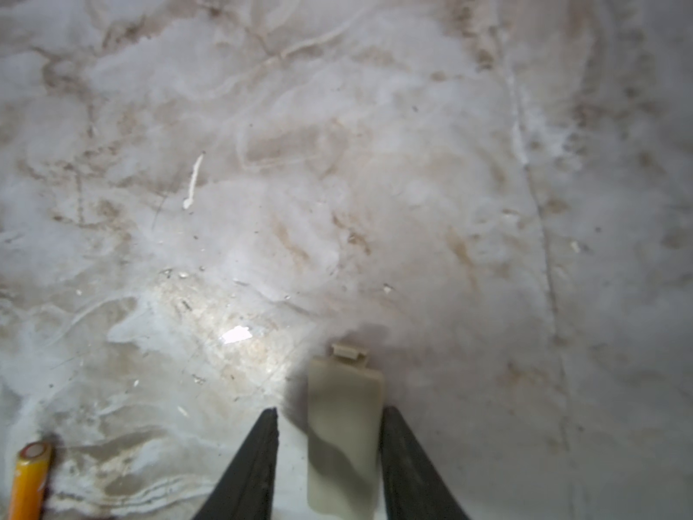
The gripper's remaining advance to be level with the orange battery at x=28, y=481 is 0.7 cm.
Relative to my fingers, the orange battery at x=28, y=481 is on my left.
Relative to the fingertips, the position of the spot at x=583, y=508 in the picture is lower.
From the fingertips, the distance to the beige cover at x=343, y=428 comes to 0.6 cm.
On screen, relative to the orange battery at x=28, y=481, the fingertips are higher.
